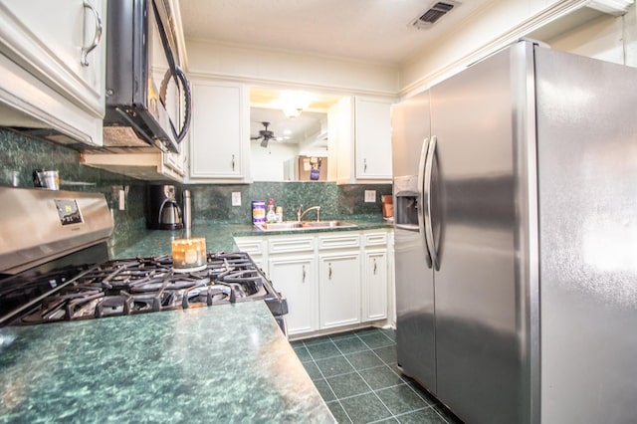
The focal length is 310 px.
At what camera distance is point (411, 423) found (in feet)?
4.98

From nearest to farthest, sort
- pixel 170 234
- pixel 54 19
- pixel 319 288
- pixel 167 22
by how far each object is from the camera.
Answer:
pixel 54 19 < pixel 167 22 < pixel 170 234 < pixel 319 288

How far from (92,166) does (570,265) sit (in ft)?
6.37

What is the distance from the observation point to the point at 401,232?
72.7 inches

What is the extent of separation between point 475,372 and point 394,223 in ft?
2.89

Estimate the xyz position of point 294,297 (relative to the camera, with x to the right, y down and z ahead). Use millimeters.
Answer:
(-189, 661, 2430)

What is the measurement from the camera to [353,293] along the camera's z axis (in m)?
2.60

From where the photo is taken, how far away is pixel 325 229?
8.16 feet

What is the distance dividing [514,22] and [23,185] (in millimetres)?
2504

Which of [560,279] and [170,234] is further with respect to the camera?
[170,234]

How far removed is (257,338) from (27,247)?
24.4 inches

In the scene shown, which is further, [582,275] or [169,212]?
[169,212]

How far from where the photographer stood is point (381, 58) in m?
2.85

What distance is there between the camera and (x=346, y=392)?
1772 millimetres

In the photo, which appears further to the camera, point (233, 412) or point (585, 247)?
point (585, 247)

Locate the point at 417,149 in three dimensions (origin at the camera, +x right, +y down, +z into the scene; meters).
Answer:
(0.53, -0.33, 1.68)

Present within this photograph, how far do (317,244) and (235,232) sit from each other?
636mm

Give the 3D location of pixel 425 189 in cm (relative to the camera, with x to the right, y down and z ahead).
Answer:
(52, -11, 151)

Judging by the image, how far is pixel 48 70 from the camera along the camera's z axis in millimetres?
438

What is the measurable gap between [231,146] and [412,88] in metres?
1.71

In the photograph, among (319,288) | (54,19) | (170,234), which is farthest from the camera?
(319,288)

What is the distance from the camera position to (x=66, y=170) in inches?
43.2

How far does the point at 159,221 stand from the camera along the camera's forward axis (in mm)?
2297
